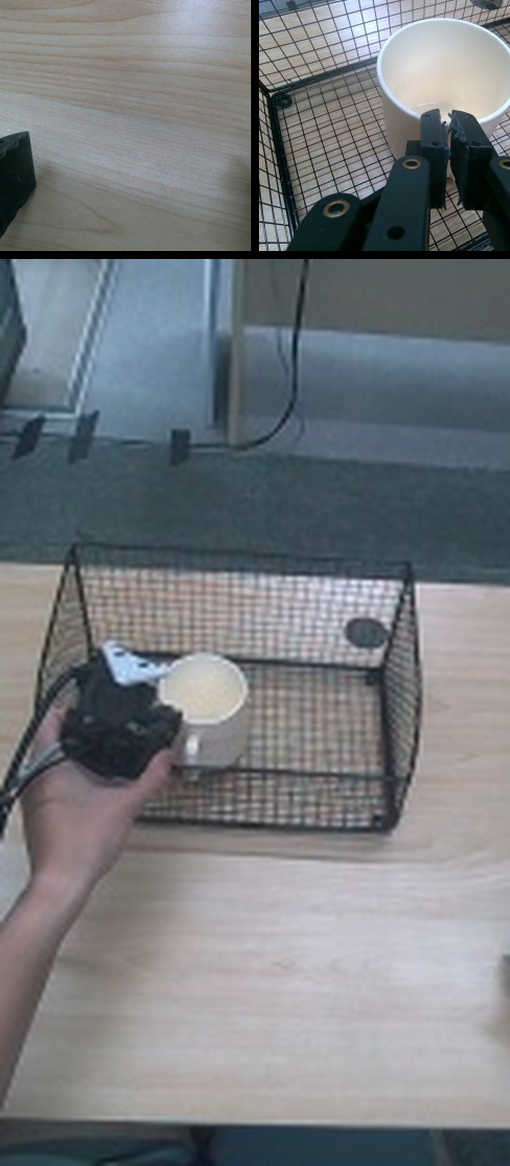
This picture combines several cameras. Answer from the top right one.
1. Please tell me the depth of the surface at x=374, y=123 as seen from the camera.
22.6 centimetres
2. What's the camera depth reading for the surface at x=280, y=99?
24.7 centimetres
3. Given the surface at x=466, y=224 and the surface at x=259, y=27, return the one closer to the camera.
the surface at x=466, y=224
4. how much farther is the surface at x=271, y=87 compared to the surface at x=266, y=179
5.2 centimetres
